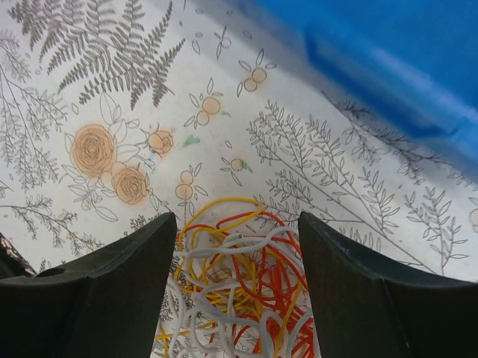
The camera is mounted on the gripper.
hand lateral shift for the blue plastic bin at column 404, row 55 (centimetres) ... 9.4 right
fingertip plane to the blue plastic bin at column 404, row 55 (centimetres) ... 7.8
